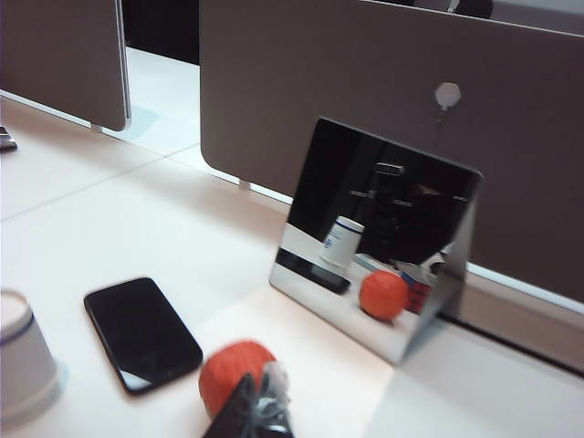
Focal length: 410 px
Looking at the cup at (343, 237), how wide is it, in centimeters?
Close to 3.9 centimeters.
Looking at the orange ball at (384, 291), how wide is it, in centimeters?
Close to 5.4 centimeters.
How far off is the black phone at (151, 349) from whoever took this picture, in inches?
I'd estimate 16.9 inches.
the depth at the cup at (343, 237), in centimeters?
48.8 centimeters, roughly.
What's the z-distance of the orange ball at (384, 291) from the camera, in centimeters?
The depth is 45.9 centimeters.
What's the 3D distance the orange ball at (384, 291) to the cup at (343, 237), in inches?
Approximately 3.0 inches.
